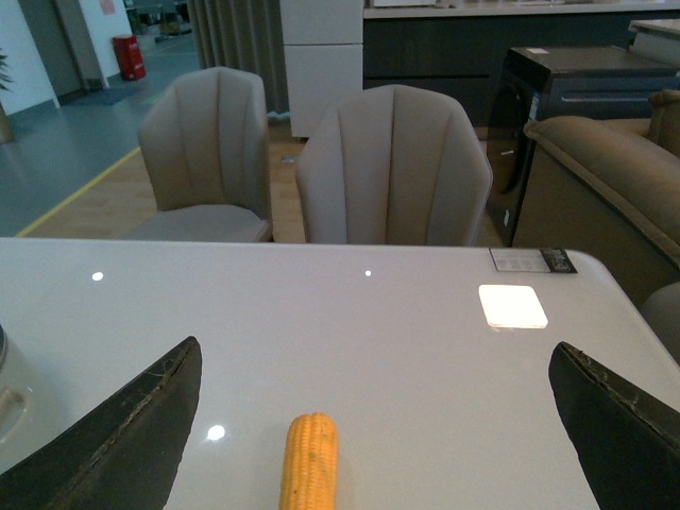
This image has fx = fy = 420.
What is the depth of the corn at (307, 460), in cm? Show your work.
Real span ≈ 4.9 cm
Opposite edges: (284, 460), (337, 462)
Span in the image = √((337 − 284)² + (462 − 460)²) = 53 px
Distance from the camera = focal length × real span ÷ span in the image = 420 × 4.9 ÷ 53 = 38.8 cm
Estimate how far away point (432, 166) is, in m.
1.072
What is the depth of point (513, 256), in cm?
77.1
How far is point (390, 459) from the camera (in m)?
0.432
